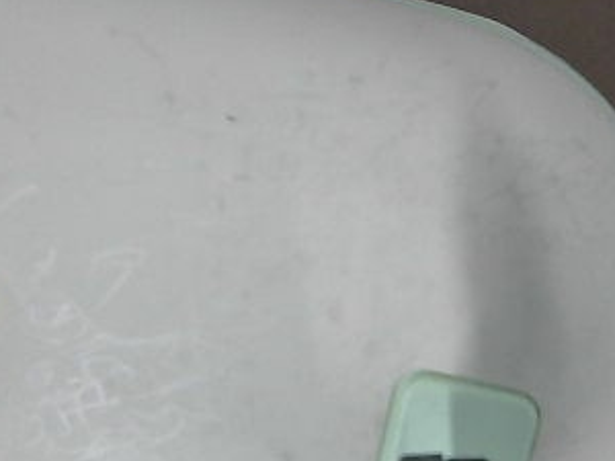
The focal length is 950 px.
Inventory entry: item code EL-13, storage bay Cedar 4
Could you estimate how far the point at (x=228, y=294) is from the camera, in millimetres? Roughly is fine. 169 mm
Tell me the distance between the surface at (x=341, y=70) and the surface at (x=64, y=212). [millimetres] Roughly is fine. 55 mm
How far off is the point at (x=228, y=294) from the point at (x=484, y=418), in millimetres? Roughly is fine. 49 mm
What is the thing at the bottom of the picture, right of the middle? A pale green object with rounded corners
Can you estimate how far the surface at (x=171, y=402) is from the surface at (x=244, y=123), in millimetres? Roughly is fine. 52 mm
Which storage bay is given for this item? Cedar 4
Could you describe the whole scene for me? A pale grey surface with a rounded, green-tinted edge fills most of the view, with a brown area beyond its top right corner. A light green object with rounded corners is partly visible at the bottom, and a soft shadow falls across the right side.
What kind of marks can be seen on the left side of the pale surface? There are faint, whitish squiggly lines that look like scratches or scribbles.
